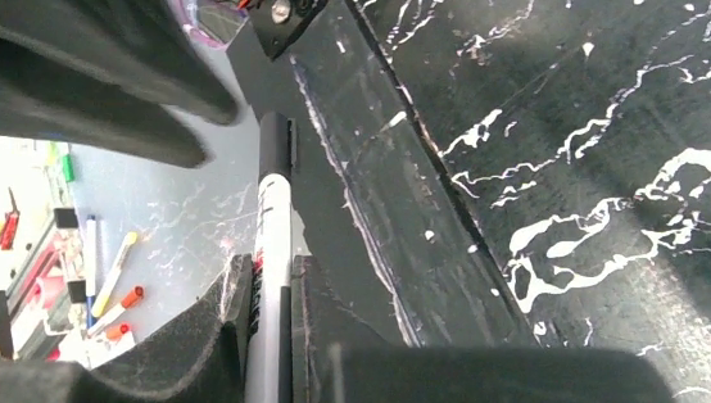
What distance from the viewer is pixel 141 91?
15.4 cm

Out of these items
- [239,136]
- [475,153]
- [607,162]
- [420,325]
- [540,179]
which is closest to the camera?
[607,162]

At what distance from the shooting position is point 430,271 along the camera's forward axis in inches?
13.42

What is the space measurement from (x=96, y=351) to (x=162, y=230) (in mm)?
222

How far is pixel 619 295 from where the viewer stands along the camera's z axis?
27.0cm

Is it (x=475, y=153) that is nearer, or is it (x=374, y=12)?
(x=475, y=153)

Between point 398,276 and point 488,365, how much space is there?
1.065ft

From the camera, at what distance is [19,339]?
0.803m

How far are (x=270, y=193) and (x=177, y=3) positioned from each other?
44.8 centimetres

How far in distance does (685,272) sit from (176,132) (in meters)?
0.221

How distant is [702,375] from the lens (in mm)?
248

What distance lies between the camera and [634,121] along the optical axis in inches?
10.53

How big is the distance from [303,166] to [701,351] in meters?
0.265

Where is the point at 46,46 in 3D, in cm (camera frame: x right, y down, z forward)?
(-7.9, -4.0, 13.5)

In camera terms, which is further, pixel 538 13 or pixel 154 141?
pixel 538 13

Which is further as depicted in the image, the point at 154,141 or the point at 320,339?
the point at 154,141

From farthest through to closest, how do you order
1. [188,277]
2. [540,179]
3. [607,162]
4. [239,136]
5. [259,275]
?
[188,277]
[239,136]
[540,179]
[607,162]
[259,275]

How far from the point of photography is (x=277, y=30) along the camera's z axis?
0.434 meters

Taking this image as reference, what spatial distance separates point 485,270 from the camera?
318 mm

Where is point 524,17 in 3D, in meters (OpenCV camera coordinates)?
(0.089, -0.098, 0.304)

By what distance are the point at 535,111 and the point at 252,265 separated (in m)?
0.214

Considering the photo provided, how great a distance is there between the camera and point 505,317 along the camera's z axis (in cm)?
30.9

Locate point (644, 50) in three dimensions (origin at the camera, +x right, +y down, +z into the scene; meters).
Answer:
(0.131, -0.069, 0.266)
